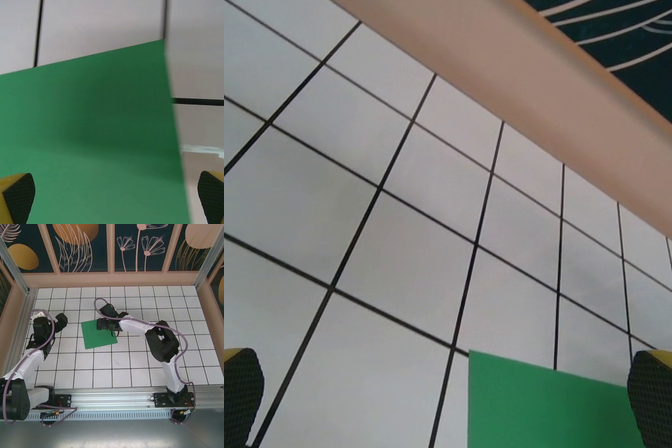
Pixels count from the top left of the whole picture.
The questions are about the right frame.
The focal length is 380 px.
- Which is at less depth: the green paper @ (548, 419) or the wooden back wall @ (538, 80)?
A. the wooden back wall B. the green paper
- B.
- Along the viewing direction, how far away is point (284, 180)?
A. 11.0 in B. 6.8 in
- A.
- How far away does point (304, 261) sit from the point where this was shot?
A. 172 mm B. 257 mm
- B.
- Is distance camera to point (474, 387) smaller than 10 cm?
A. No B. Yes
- A.
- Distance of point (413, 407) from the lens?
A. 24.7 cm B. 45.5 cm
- A.
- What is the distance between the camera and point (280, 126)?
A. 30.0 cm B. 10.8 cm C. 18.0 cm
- A.
